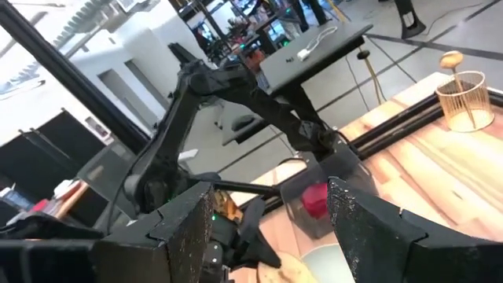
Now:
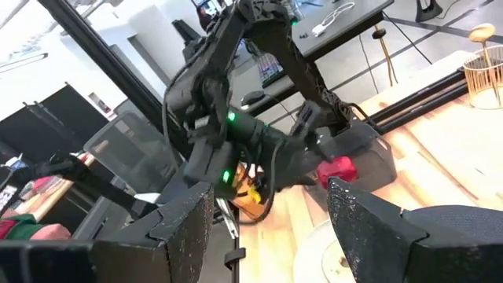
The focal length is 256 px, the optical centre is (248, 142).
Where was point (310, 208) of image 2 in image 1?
[297, 237]
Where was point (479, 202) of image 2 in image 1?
[459, 228]
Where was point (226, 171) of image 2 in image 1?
hidden
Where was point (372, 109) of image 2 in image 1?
[357, 132]
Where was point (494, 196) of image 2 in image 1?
[473, 222]
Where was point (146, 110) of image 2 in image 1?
[131, 144]
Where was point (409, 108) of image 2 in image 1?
[391, 131]
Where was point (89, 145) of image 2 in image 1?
[84, 172]
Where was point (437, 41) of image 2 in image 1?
[422, 57]
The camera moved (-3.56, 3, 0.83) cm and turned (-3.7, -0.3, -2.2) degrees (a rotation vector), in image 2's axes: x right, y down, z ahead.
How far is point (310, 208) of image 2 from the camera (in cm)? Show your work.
Same point in image 1: (297, 237)
Lens distortion: small
With the camera's turn undone = (297, 237) rotated by (3.7, 0.3, 2.2) degrees = (294, 220)
Shift in x = 294 - 310 = -16 px
Pixels from centre = 294 - 248 = 46 px
Depth = (focal length * move right - pixels from centre * move ahead) / shift = (256 * (-3.56) - 46 * 0.83) / (-16) = (-911.36 - 38.18) / (-16) = -949.54 / (-16) = 59.3 cm
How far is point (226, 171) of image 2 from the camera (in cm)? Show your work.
Same point in image 1: hidden, so can't triangulate
Depth: about 32.6 cm
